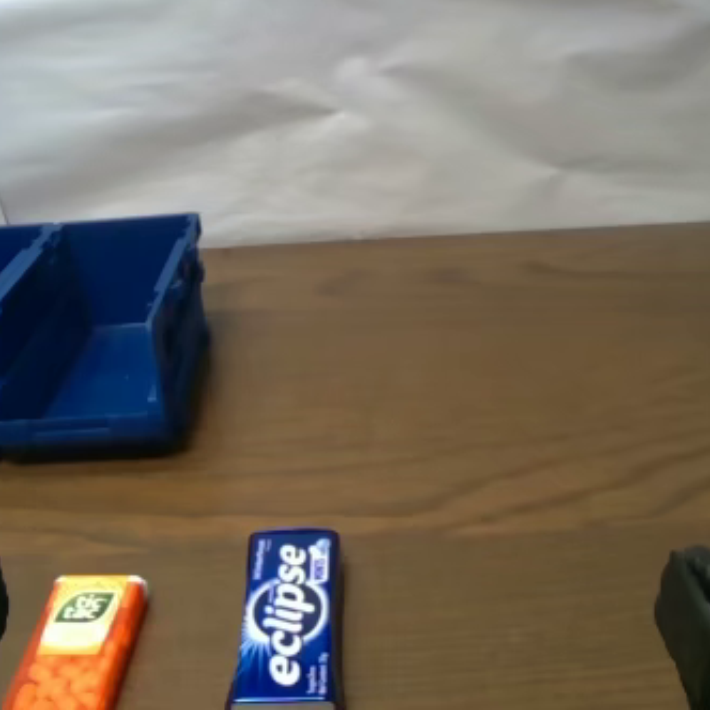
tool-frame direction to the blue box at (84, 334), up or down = down
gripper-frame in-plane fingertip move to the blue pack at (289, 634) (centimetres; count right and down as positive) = -2.1, 14.6
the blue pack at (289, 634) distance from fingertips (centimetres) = 17.9
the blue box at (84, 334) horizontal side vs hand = left
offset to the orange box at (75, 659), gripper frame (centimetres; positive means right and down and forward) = -10.0, 15.6, 9.5
